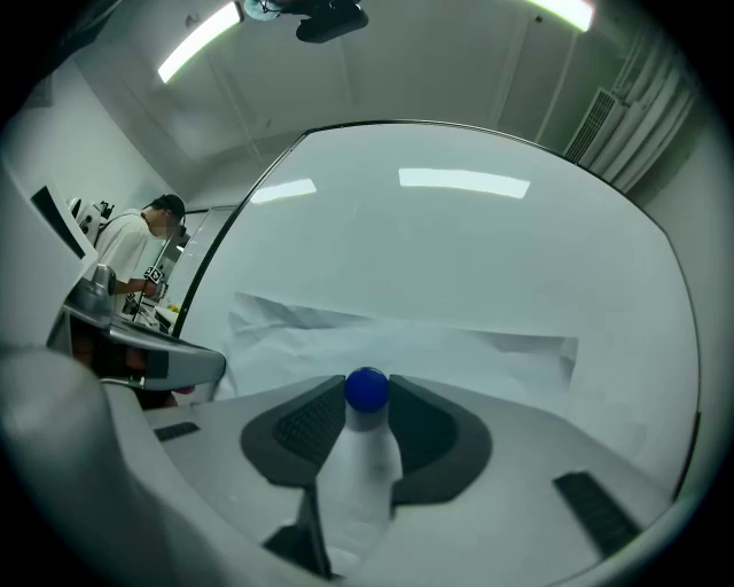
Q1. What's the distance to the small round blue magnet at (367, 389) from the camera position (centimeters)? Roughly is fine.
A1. 11

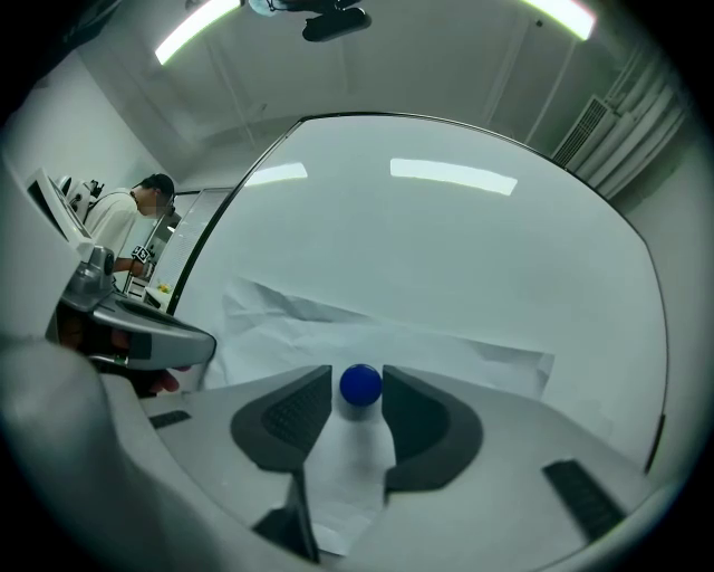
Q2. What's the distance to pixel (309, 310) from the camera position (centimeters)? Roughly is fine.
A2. 13

